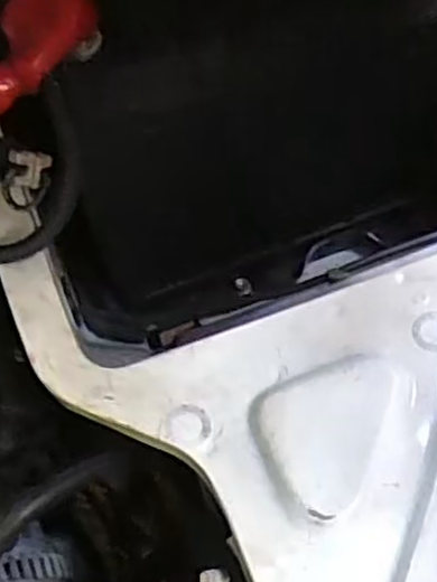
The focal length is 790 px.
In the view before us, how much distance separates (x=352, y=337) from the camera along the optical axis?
0.404 metres

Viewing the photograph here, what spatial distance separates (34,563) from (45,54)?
34.1 cm

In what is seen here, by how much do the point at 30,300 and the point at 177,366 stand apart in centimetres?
8.3

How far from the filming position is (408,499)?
347 millimetres

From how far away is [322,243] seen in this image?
1.954 feet

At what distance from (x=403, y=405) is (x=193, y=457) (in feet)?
0.347

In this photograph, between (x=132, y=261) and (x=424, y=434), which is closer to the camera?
(x=424, y=434)

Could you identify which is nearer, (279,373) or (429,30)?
(279,373)

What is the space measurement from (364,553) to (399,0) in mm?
314

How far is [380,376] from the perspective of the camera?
389 mm

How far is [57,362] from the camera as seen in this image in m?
0.402

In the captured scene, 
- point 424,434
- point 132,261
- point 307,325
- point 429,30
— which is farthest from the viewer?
point 132,261

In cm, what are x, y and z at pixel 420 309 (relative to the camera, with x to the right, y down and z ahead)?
(10.6, 1.0, 40.9)

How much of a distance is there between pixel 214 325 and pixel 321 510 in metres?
0.249

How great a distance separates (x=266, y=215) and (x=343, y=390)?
22.1 centimetres

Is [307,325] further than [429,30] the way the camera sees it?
No

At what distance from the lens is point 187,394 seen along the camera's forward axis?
15.47 inches

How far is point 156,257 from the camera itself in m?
0.579

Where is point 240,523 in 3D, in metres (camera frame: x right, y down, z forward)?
(0.010, 0.104, 0.346)

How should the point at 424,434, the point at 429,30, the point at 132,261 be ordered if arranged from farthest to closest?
the point at 132,261
the point at 429,30
the point at 424,434

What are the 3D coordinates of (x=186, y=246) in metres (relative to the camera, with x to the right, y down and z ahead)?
(-0.023, -0.031, 0.580)

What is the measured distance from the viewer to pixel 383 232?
1.958ft

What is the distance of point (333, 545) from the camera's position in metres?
0.331
